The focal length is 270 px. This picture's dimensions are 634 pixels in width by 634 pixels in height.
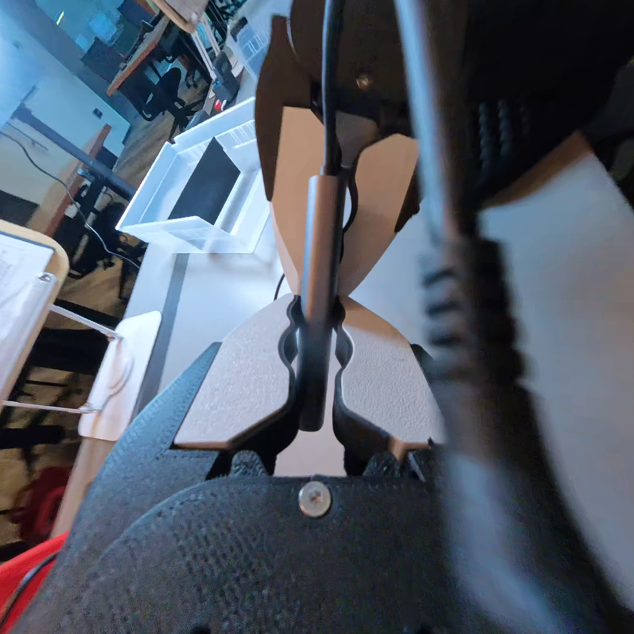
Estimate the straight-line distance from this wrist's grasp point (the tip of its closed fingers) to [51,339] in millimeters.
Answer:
2178

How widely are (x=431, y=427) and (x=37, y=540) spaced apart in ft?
6.623

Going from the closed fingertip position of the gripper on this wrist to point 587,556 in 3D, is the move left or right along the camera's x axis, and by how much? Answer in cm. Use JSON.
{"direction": "right", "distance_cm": 15.2}

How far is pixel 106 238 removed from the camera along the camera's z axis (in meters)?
1.992

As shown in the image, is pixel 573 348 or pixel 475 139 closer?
pixel 573 348

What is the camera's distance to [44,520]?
3.969ft

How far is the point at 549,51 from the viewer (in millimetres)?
235

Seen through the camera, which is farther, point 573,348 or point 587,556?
point 573,348

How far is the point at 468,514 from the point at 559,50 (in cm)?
37.9

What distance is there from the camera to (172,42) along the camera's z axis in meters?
2.419

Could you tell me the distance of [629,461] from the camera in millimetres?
154

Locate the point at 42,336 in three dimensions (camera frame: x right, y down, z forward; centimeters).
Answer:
(-159.5, 11.2, 154.5)

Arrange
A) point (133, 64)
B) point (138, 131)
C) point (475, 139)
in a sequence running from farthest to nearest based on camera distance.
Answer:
1. point (138, 131)
2. point (133, 64)
3. point (475, 139)

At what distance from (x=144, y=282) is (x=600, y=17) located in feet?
2.442

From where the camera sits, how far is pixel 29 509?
4.421 ft

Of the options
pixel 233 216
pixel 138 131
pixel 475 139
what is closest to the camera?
pixel 475 139

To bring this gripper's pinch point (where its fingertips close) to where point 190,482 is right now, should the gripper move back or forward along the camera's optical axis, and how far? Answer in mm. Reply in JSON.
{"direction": "back", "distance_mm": 89}

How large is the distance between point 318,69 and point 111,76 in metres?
3.994

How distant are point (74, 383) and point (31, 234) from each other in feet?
8.220

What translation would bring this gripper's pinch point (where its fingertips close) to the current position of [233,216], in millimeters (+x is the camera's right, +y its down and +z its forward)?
(-156, -179, 351)

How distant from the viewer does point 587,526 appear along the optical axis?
153 mm

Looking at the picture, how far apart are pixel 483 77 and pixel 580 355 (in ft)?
0.841

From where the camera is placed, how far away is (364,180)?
0.124m

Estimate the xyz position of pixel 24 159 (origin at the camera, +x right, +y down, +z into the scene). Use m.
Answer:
(-4.073, -2.189, 3.709)

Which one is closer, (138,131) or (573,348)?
(573,348)

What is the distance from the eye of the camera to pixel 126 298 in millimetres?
2329

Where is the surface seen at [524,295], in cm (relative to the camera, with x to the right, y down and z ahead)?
(16.5, -1.7, 21.2)
